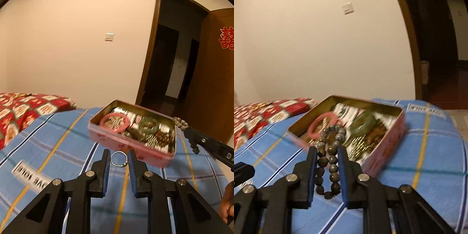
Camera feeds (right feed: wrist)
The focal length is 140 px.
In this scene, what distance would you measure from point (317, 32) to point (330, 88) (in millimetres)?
630

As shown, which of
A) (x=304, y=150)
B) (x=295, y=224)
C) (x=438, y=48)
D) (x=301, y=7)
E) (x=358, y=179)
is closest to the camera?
(x=358, y=179)

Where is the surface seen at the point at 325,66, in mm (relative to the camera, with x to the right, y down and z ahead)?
(-257, -528, 1394)

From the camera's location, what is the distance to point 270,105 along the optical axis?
2.143 ft

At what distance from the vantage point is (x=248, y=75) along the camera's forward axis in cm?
188.0

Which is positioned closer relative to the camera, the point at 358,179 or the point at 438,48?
the point at 358,179

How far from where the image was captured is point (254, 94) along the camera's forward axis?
205.9 centimetres

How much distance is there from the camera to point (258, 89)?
2006 mm

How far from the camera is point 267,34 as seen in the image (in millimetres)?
1329

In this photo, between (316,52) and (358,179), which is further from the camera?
(316,52)

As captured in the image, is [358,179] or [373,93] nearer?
[358,179]

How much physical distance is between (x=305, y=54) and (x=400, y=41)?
97.9 centimetres

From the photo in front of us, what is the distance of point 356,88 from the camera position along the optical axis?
143.7cm

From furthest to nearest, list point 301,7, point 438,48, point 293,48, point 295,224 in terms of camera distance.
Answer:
point 438,48 → point 293,48 → point 301,7 → point 295,224

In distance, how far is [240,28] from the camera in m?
1.352

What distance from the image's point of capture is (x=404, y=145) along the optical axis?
228 mm

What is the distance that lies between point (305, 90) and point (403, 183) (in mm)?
1671

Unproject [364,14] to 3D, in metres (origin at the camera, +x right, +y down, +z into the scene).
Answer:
(0.157, -0.858, 0.975)

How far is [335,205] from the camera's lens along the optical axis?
171mm

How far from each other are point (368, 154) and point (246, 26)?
7.519 ft

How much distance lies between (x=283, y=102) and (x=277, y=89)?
142.3cm

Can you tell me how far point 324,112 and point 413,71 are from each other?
1074mm

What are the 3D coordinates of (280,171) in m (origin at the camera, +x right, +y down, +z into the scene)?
(-0.138, 0.111, 0.246)
